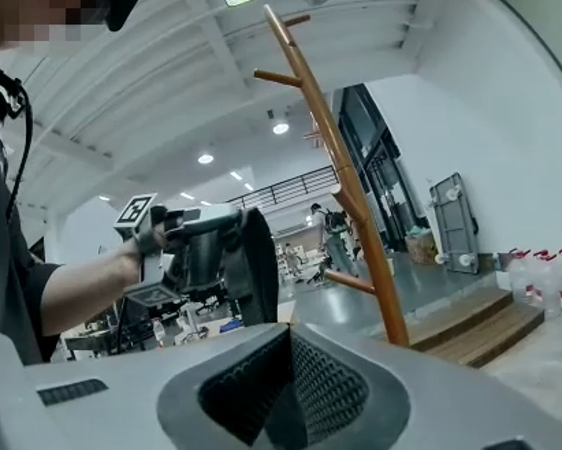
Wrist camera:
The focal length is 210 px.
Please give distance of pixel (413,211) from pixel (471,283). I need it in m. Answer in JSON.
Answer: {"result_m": 2.33}
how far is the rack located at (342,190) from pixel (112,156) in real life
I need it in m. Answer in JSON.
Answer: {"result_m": 2.95}
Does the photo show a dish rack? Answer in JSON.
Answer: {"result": false}
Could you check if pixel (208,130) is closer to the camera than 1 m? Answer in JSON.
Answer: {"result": false}
